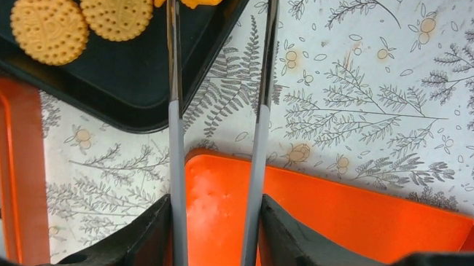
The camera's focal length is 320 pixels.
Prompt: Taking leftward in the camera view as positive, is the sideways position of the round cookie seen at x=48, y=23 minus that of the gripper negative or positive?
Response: Positive

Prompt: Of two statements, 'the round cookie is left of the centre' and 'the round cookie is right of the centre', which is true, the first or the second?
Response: The first

